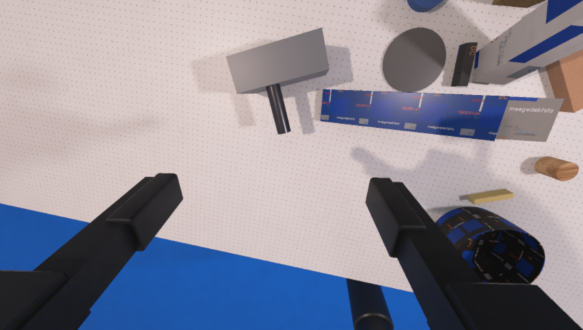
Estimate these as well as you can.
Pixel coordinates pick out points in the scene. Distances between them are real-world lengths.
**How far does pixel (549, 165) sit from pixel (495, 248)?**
17.8 centimetres.

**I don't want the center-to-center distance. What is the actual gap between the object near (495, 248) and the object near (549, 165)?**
9.2 centimetres.

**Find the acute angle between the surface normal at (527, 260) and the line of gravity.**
89 deg.

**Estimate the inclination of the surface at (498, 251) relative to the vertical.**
9 deg.

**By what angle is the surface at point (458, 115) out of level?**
25 deg.

